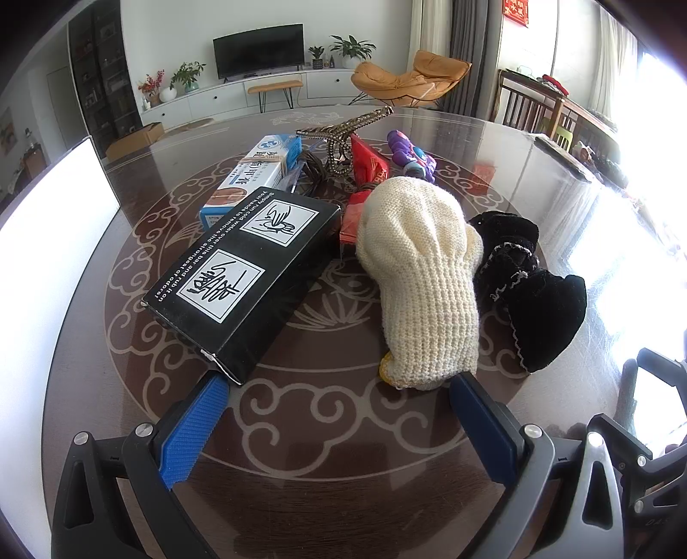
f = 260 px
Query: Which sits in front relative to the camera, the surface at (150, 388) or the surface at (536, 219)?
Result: surface at (150, 388)
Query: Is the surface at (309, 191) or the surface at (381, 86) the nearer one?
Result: surface at (309, 191)
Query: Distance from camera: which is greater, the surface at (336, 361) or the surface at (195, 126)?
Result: surface at (195, 126)
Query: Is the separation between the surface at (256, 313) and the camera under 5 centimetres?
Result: No
